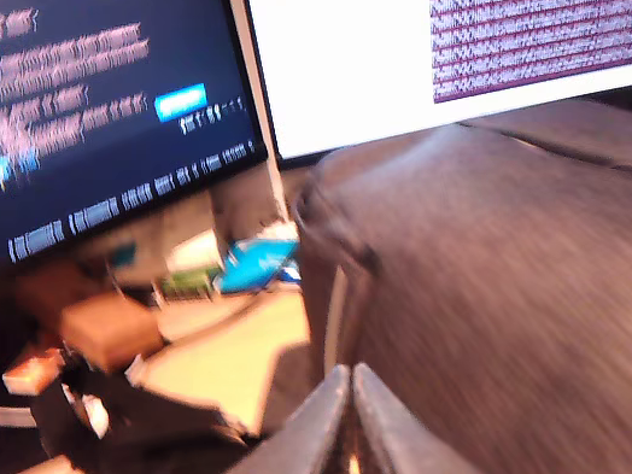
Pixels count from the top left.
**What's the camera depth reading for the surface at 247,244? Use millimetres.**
Roughly 678 mm.

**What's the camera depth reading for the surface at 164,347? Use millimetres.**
Roughly 552 mm.

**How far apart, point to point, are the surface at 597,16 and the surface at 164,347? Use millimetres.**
Roughly 533 mm.

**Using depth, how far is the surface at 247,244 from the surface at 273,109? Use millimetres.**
Roughly 213 mm.

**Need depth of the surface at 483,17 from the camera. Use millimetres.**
Roughly 510 mm.

